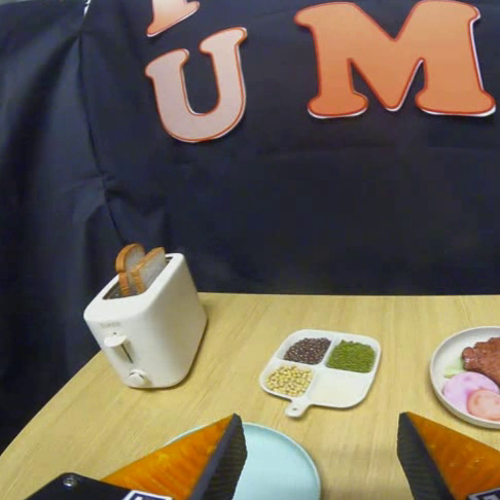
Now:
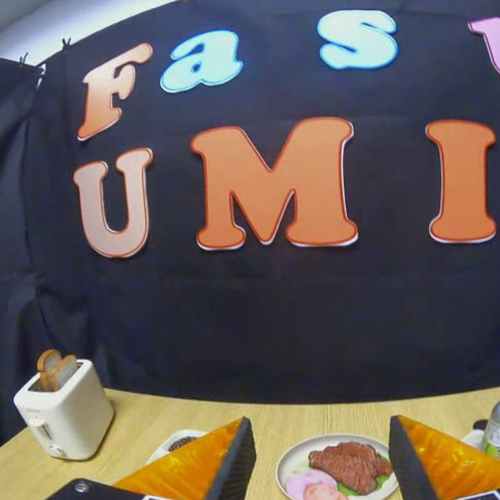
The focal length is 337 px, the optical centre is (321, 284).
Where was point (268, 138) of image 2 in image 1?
[385, 13]
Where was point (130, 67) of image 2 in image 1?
out of view
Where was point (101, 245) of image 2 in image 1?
[184, 131]
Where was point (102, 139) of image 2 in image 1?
[178, 30]
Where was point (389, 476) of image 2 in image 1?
out of view
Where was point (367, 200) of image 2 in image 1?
[499, 79]
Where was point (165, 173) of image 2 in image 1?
[261, 50]
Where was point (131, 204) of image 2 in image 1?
[222, 82]
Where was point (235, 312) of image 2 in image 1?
[354, 192]
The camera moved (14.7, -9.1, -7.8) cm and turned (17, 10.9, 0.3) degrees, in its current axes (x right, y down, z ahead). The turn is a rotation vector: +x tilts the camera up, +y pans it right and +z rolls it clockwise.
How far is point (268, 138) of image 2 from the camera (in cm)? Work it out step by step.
Match in image 1: (385, 13)
Lens distortion: too large to triangulate
Depth by eye ≈ 71.6 cm
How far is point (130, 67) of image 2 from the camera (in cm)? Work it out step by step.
Match in image 1: out of view, so can't triangulate
Depth by eye ≈ 69.9 cm
